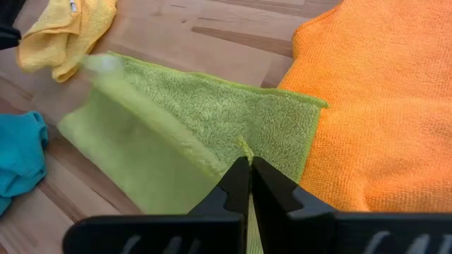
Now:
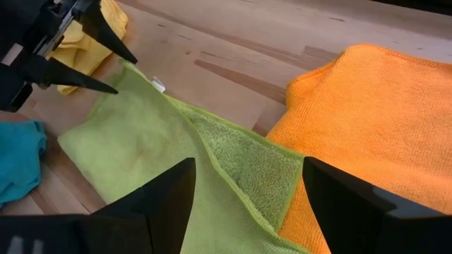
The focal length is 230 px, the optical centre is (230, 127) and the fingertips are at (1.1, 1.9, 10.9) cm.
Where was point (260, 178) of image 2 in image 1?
[274, 129]
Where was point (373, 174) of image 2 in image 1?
[395, 111]
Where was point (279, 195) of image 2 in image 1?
[296, 144]
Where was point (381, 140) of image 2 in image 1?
[400, 77]
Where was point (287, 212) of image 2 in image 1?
[307, 161]
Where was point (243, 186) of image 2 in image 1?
[256, 142]
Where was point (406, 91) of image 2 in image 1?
[422, 22]
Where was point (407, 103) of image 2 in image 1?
[424, 34]
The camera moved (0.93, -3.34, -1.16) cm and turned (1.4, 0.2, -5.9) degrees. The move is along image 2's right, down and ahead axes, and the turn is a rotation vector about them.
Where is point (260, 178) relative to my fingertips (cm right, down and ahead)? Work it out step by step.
Match in image 1: (274, 129)
Lens distortion: small
With the camera's turn undone = (274, 129) rotated by (-1.4, -0.2, 5.9) degrees = (272, 139)
Parallax in y = 139 - 178 = -39 px
Pixels from centre = 139 - 127 = 12 px
Depth = (focal length * move down - pixels from centre * move ahead) / parallax = (230 * (-3.34) - 12 * (-1.16)) / (-39) = (-768.2 - (-13.92)) / (-39) = -754.28 / (-39) = 19.3 cm
Right of the camera = (x - centre x) * depth / focal length = (260 - 230) * 19.3 / 230 = 2.5 cm
Down from the camera = (y - centre y) * depth / focal length = (178 - 127) * 19.3 / 230 = 4.3 cm
Offset = (right, down, depth) - fingertips = (2.5, 4.3, 19.3) - (1.1, 1.9, 10.9) = (1.4, 2.4, 8.4) cm
Between the fingers? no
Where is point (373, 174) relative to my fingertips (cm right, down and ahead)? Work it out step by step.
Match in image 1: (395, 111)
Lens distortion: small
With the camera's turn undone = (395, 111) rotated by (-1.4, -0.2, 5.9) degrees = (394, 134)
Parallax in y = 134 - 174 = -40 px
Pixels from centre = 134 - 127 = 7 px
Depth = (focal length * move down - pixels from centre * move ahead) / parallax = (230 * (-3.34) - 7 * (-1.16)) / (-40) = (-768.2 - (-8.12)) / (-40) = -760.08 / (-40) = 19.0 cm
Right of the camera = (x - centre x) * depth / focal length = (373 - 230) * 19.0 / 230 = 11.8 cm
Down from the camera = (y - centre y) * depth / focal length = (174 - 127) * 19.0 / 230 = 3.9 cm
Offset = (right, down, depth) - fingertips = (11.8, 3.9, 19.0) - (1.1, 1.9, 10.9) = (10.7, 2.0, 8.1) cm
Between the fingers? no
